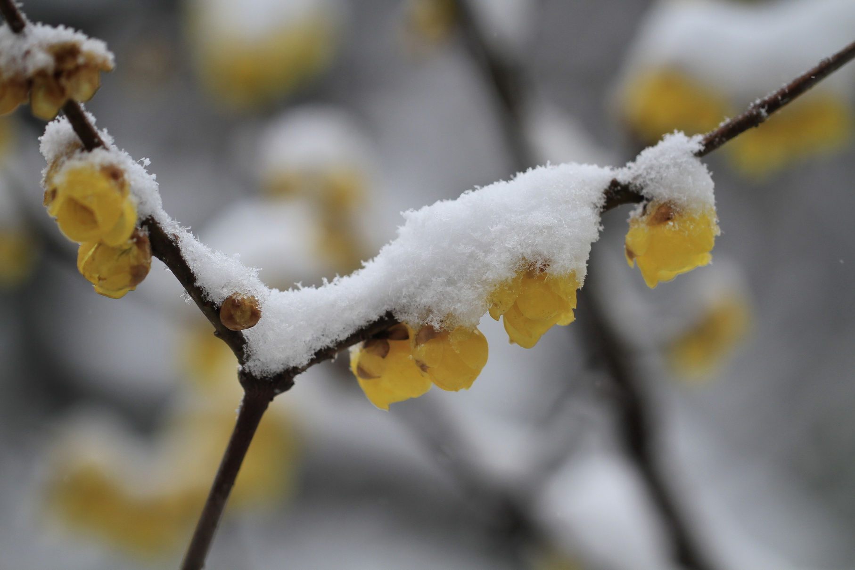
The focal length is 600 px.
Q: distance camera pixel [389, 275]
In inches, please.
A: 4.9 inches
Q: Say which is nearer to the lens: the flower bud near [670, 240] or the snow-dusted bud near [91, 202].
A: the snow-dusted bud
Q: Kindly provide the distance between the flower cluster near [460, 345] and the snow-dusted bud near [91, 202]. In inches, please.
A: 2.8 inches
